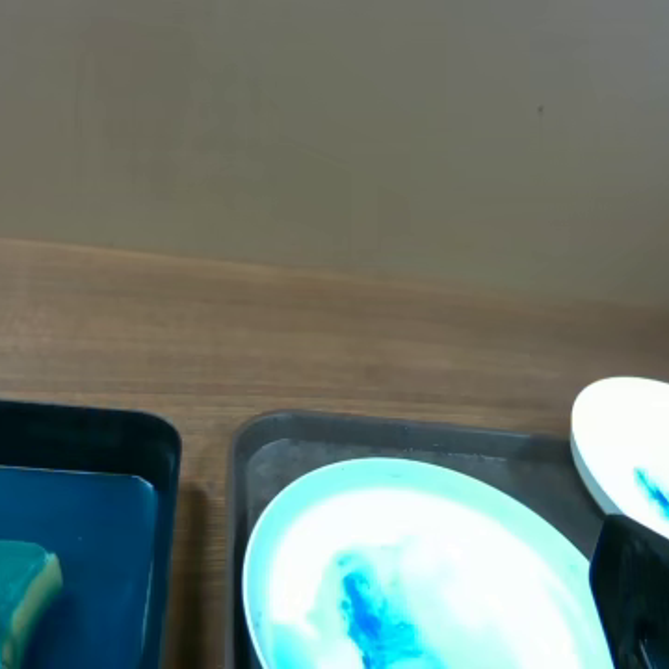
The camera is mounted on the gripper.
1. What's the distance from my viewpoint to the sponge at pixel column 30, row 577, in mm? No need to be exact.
236
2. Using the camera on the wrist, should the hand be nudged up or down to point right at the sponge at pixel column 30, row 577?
down
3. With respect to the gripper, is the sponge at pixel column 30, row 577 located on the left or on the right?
left
